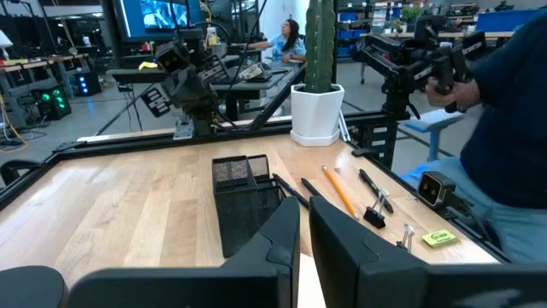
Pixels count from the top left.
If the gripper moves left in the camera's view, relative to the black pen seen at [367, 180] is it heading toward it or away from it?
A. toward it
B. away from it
B

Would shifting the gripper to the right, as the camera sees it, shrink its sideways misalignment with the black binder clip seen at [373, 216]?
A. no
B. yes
B

